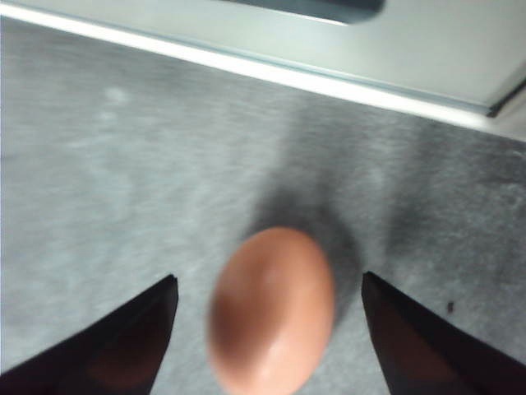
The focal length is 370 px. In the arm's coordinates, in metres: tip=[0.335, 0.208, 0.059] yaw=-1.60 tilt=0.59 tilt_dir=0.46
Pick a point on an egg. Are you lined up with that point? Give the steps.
Egg: at (271, 314)
Going straight down, the gripper lands at: (272, 285)
Error right in the image ≈ 0.001 m
Error up in the image ≈ -0.009 m
Image right, in the arm's axes = (cos(yaw), sin(yaw)) = (cos(-1.60), sin(-1.60)) = (-0.029, -1.000)
Image up, in the arm's axes = (-sin(yaw), cos(yaw)) = (1.000, -0.029)
Move = error right × image right + error up × image up = 0.001 × (-0.029, -1.000) + (-0.009) × (1.000, -0.029) = (-0.009, -0.001) m
Goal = tip + move = (0.335, 0.208) + (-0.009, -0.001) = (0.326, 0.207) m
Distance to move = √((-0.009)² + (-0.001)²) = 0.009 m
Lined up (within 0.02 m)? 0.009 < 0.02, so yes
